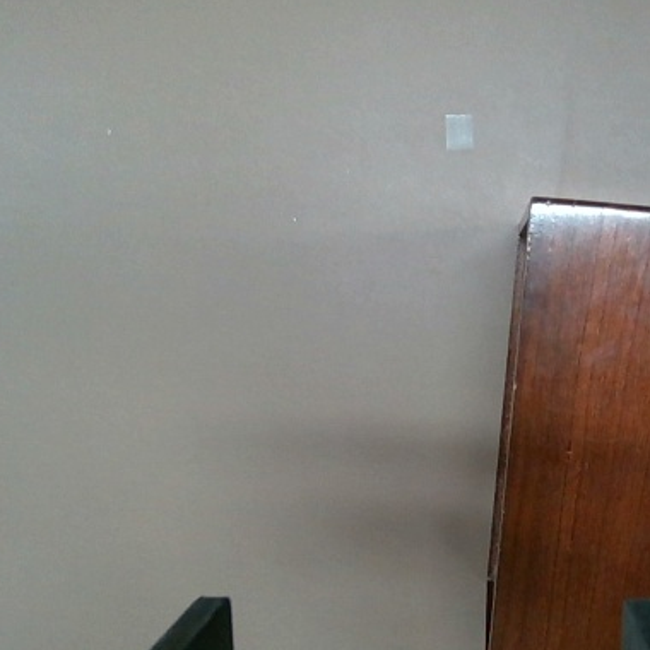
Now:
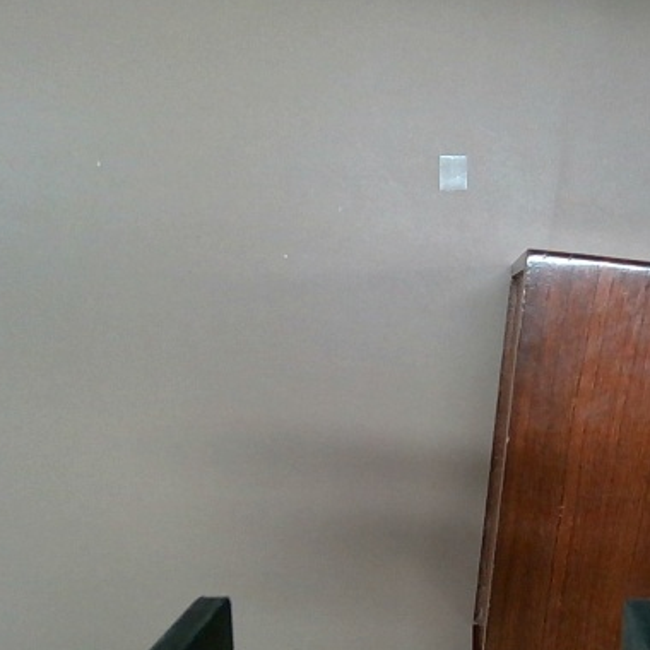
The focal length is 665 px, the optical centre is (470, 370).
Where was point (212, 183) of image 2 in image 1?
[221, 149]
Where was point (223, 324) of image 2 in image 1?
[235, 288]
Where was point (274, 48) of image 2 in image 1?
[278, 11]
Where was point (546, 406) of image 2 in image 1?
[552, 353]
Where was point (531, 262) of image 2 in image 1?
[535, 210]
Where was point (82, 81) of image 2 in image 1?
[90, 49]
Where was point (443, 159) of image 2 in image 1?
[449, 119]
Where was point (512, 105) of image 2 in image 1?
[517, 61]
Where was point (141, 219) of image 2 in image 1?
[152, 186]
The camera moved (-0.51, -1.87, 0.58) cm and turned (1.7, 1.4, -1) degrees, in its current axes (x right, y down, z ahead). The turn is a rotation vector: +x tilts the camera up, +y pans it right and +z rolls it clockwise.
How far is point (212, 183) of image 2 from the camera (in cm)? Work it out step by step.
Same point in image 1: (221, 149)
Lens distortion: small
With the camera's turn undone = (221, 149) rotated by (-1.7, -1.4, 1) degrees = (209, 164)
Disparity in y = 164 − 183 = -19 px
Pixels from centre = 164 − 370 = -206 px
Depth = (focal length × move down − pixels from centre × move ahead) / disparity = (665 × (-1.87) − (-206) × 0.58) / (-19) = (-1243.55 − (-119.48)) / (-19) = -1124.07 / (-19) = 59.2 cm
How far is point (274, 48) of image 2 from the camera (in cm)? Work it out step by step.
Same point in image 1: (278, 11)
Lens distortion: small
With the camera's turn undone = (278, 11) rotated by (-1.7, -1.4, 1) degrees = (269, 30)
Disparity in y = 30 − 48 = -18 px
Pixels from centre = 30 − 370 = -340 px
Depth = (focal length × move down − pixels from centre × move ahead) / disparity = (665 × (-1.87) − (-340) × 0.58) / (-18) = (-1243.55 − (-197.2)) / (-18) = -1046.35 / (-18) = 58.1 cm
